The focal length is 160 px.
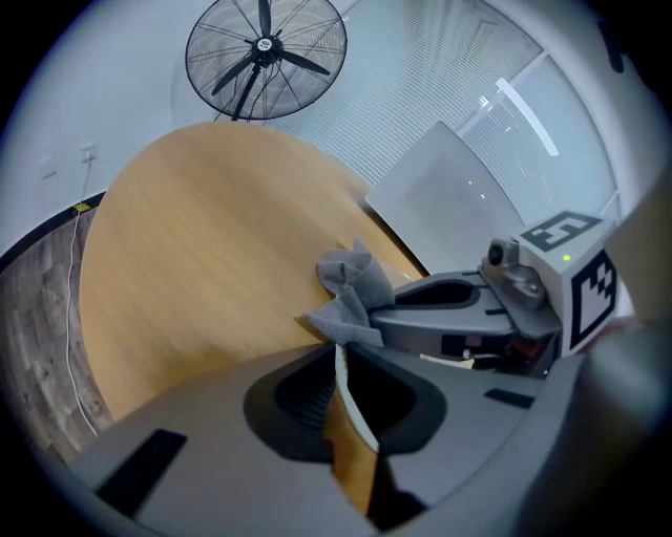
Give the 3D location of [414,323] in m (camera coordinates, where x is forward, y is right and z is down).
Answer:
(0.100, 0.053, 0.039)

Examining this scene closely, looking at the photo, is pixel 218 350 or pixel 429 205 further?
pixel 429 205

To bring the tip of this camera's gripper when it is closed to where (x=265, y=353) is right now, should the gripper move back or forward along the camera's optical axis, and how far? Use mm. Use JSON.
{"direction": "back", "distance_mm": 27}

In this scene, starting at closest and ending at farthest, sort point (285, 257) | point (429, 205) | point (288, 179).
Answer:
1. point (285, 257)
2. point (288, 179)
3. point (429, 205)

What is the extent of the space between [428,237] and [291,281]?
0.32 m

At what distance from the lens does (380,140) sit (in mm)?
732

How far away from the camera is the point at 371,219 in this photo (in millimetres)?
365

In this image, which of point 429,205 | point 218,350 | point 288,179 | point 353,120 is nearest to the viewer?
point 218,350

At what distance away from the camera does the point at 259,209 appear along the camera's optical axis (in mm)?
154

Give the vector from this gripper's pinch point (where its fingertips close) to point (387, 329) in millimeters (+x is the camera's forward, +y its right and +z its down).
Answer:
(4, 31, -5)

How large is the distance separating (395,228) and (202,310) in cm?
36.8

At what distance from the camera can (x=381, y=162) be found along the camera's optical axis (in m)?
0.79

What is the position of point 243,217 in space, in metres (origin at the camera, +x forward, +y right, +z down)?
(0.133, -0.088, -0.047)

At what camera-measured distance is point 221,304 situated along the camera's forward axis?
0.273ft

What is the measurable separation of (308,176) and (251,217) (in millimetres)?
206

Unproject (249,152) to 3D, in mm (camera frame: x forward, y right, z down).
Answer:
(214, -149, -195)

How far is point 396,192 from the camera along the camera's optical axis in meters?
0.32

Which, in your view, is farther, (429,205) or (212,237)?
(429,205)

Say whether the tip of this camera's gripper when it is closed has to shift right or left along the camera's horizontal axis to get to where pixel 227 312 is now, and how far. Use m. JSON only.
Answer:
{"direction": "left", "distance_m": 0.075}

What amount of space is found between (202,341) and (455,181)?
0.42 meters

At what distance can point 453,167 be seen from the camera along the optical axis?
0.796ft

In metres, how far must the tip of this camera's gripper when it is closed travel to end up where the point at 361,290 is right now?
0.04

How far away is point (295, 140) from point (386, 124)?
586mm

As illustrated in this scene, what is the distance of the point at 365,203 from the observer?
430mm

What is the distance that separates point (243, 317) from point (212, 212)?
97 millimetres

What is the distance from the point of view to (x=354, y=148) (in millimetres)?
806
